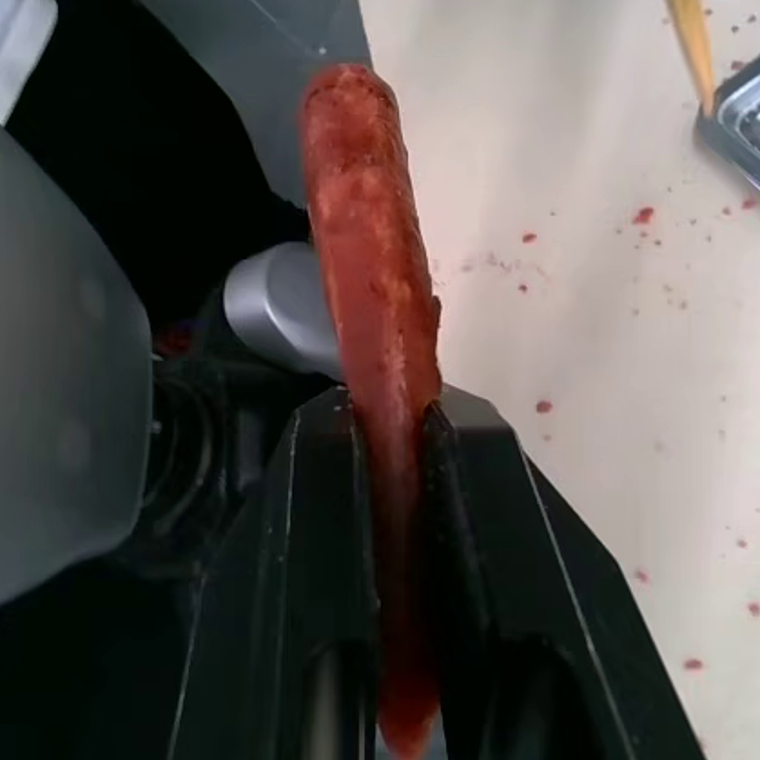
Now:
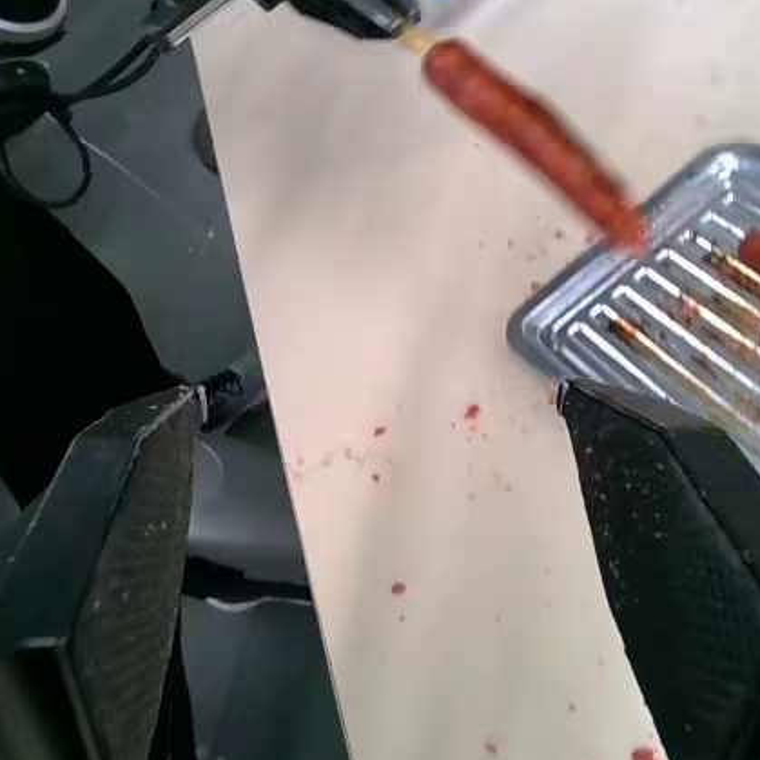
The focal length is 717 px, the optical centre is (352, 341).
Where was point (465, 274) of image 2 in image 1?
[645, 53]
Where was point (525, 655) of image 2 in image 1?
[689, 484]
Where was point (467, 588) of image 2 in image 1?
[624, 409]
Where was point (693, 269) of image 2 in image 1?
out of view
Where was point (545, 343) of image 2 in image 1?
[745, 134]
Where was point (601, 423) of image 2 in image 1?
on the gripper
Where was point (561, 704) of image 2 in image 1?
[728, 538]
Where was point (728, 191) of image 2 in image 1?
out of view
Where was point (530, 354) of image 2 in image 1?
[725, 147]
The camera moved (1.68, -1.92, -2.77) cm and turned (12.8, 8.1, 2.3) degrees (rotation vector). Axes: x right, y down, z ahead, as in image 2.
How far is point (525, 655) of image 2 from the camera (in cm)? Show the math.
Same point in image 1: (689, 484)
Lens distortion: small
Without the rotation = (689, 484) rotated by (-12.8, -8.1, -2.3) degrees = (599, 636)
Shift in x = 599 − 525 = 74 px
Pixels from centre = 599 − 352 = 247 px
Depth = (focal length × move right − pixels from centre × move ahead) / shift = (717 × 1.68 − 247 × (-2.77)) / 74 = (1204.56 − (-684.19)) / 74 = 1888.75 / 74 = 25.5 cm
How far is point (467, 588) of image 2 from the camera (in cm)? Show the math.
Same point in image 1: (624, 409)
Lens distortion: small
Without the rotation = (624, 409) rotated by (-12.8, -8.1, -2.3) degrees = (528, 561)
Shift in x = 528 − 467 = 61 px
Pixels from centre = 528 − 352 = 176 px
Depth = (focal length × move right − pixels from centre × move ahead) / shift = (717 × 1.68 − 176 × (-2.77)) / 61 = (1204.56 − (-487.52)) / 61 = 1692.08 / 61 = 27.7 cm
